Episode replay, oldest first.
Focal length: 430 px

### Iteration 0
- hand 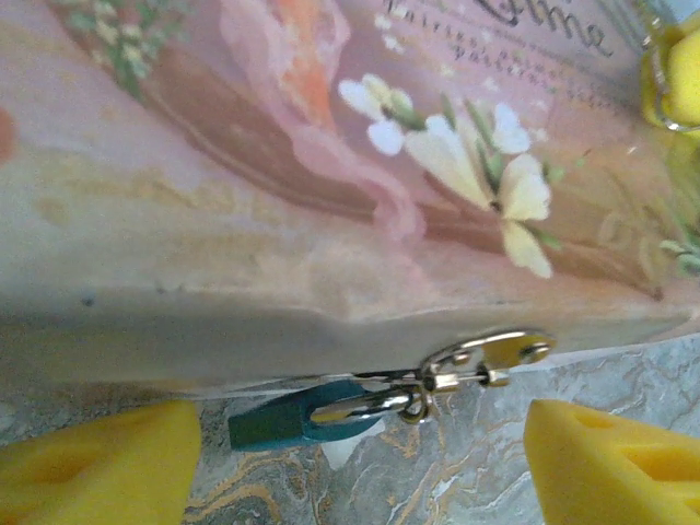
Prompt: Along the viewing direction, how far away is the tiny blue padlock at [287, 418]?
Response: 8.3 centimeters

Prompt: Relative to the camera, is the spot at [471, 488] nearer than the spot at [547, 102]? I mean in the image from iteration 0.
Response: No


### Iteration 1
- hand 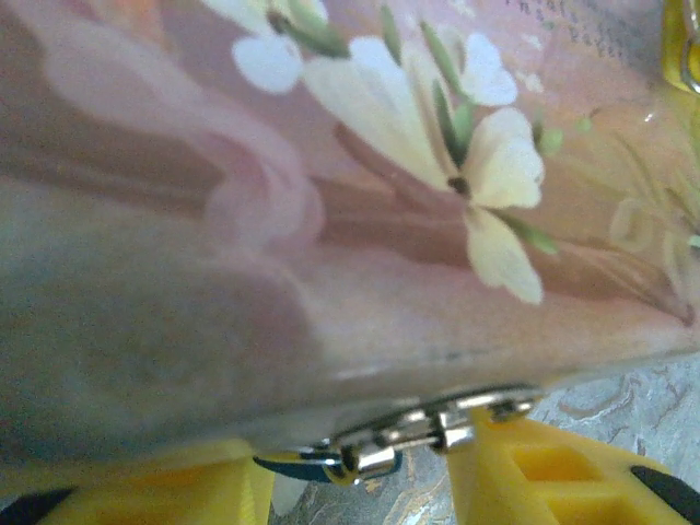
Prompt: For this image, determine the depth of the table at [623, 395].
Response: 18.2 centimeters

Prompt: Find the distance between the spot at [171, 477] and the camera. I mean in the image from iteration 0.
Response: 8.1 centimeters

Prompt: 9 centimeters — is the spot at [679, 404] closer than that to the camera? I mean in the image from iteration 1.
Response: No

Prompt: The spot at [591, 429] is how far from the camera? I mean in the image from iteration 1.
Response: 16.4 centimeters

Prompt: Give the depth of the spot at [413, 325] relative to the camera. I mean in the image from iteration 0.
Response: 4.6 centimeters

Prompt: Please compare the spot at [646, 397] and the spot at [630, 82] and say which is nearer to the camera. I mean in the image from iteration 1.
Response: The spot at [630, 82]

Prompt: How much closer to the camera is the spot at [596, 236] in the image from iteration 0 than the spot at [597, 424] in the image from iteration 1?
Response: 9.9 centimeters

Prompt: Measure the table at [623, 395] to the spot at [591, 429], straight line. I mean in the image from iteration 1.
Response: 3.1 centimeters

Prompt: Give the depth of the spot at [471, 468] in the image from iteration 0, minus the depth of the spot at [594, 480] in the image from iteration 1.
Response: 8.0 centimeters

